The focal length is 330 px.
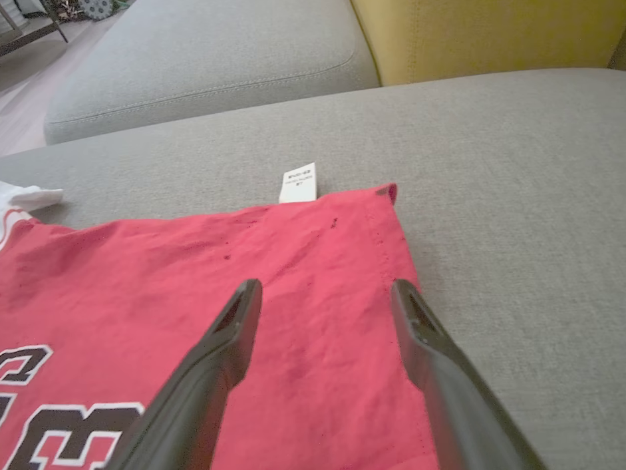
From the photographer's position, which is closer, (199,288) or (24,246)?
(199,288)

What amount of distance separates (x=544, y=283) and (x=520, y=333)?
0.115 feet

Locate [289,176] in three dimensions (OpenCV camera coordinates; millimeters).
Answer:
(-18, -44, 257)

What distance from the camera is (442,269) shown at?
0.615 ft

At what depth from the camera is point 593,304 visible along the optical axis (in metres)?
0.163

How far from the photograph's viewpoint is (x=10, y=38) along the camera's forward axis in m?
2.394

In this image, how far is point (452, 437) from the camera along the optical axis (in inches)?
2.37

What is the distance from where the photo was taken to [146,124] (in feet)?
1.718

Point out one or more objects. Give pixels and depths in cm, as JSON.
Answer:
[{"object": "white tag", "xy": [299, 184], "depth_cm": 24.5}]

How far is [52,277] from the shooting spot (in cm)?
22.6

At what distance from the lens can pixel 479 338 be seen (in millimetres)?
160

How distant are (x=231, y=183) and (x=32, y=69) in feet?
7.650

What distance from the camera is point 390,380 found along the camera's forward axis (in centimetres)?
14.8

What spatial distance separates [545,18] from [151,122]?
54.8 cm

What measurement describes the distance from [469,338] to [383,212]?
82mm

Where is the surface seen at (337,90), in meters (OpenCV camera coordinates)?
(0.037, -0.216, 0.511)

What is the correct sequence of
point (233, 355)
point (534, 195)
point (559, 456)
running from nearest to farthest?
point (233, 355) → point (559, 456) → point (534, 195)

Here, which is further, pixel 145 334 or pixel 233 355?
pixel 145 334
